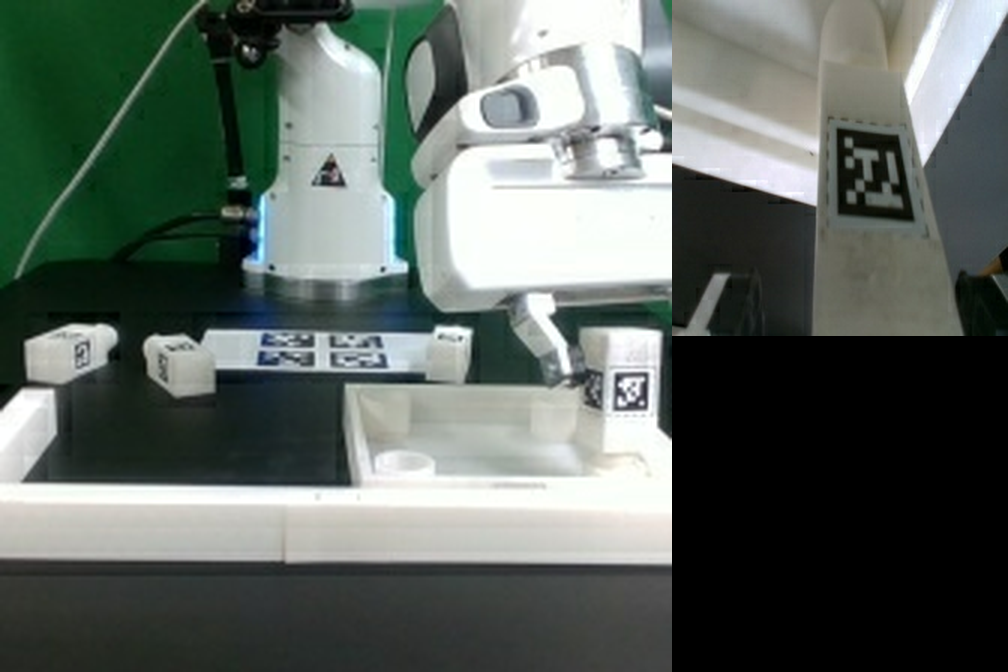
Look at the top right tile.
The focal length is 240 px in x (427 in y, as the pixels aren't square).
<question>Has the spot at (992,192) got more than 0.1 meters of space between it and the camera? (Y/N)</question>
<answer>Y</answer>
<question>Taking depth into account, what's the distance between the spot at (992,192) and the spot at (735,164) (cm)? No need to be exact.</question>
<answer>19 centimeters</answer>
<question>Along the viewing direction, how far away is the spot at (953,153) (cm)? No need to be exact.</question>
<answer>17 centimeters</answer>
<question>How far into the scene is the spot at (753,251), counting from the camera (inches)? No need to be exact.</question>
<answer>9 inches</answer>
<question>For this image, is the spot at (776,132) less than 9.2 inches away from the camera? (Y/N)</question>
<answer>Y</answer>
